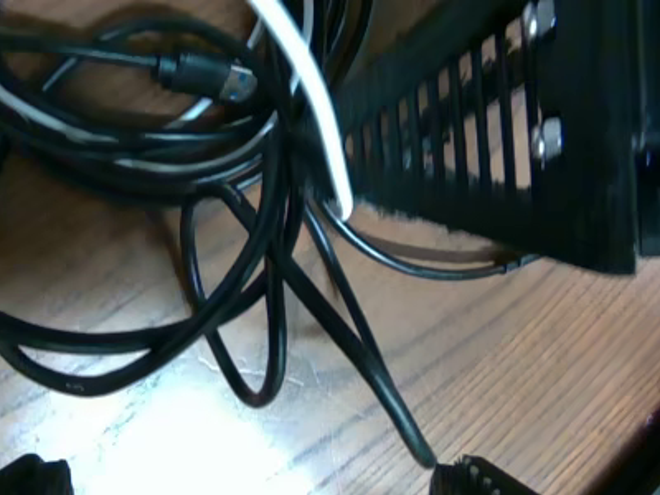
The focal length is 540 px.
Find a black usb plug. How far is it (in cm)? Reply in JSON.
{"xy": [197, 73], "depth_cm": 16.4}
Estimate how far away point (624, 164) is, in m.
0.08
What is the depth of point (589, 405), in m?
0.26
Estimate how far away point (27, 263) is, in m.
0.16
